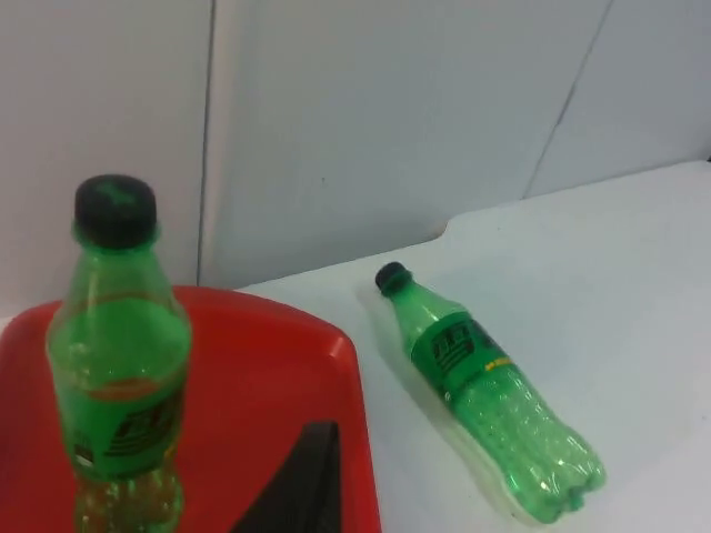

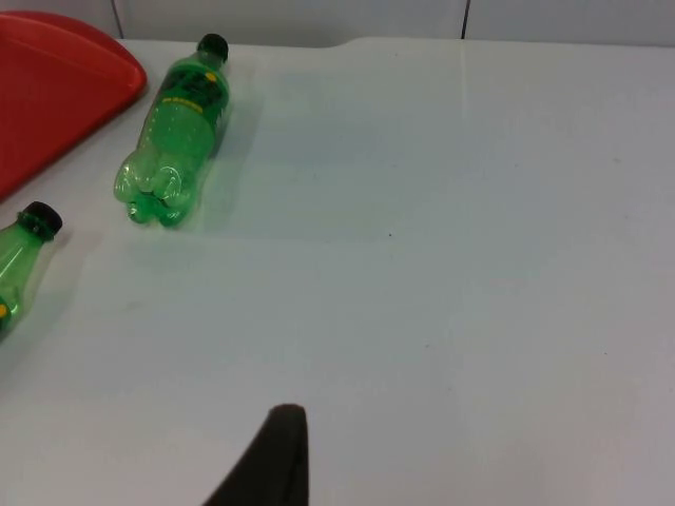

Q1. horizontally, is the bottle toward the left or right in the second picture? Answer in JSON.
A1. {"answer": "left"}

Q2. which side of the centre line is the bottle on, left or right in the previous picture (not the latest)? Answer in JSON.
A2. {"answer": "right"}

